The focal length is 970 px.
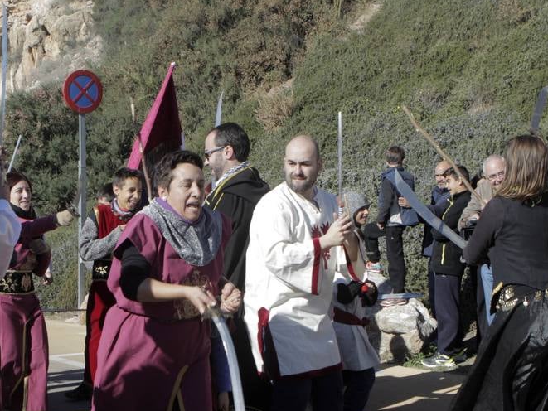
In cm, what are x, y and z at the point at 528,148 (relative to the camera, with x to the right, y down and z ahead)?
(124, -28, 490)

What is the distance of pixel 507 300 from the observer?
4981 mm

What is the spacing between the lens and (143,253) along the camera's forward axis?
428cm

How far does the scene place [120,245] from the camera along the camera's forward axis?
4.30 meters

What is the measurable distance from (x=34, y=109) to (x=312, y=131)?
23.0ft

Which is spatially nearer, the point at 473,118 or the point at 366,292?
the point at 366,292

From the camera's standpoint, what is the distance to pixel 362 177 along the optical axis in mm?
14423

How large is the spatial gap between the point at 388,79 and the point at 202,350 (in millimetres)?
15239

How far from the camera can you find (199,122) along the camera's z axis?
22240 millimetres

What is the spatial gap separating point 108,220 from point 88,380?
1.32 m

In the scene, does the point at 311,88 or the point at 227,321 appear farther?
the point at 311,88

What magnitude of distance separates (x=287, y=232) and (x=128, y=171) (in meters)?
1.92

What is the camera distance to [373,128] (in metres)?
17.4

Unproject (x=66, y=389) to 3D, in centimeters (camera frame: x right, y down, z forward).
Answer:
(-170, 152, 790)

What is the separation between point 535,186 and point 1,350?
3.45 meters

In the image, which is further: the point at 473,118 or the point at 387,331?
the point at 473,118

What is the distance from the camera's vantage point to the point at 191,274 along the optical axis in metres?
4.39

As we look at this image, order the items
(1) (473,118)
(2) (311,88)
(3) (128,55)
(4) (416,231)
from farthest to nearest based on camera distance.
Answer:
(3) (128,55) > (2) (311,88) > (1) (473,118) > (4) (416,231)

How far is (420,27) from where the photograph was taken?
1980cm

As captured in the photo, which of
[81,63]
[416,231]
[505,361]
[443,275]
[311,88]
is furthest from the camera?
[81,63]

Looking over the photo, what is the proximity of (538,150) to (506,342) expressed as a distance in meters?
0.96

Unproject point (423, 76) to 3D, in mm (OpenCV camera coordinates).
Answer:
(2796, -2430, 18706)

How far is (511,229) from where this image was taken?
493cm
